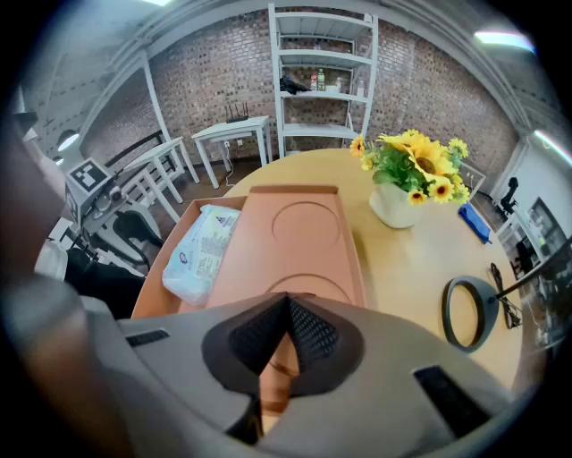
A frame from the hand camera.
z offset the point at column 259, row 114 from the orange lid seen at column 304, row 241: 60 inches.
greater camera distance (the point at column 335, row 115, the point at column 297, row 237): The point at column 335, row 115.
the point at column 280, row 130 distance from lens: 51 inches.
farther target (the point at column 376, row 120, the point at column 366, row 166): The point at column 376, row 120.
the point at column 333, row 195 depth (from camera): 7 inches.
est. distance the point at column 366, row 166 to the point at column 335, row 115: 83 inches.
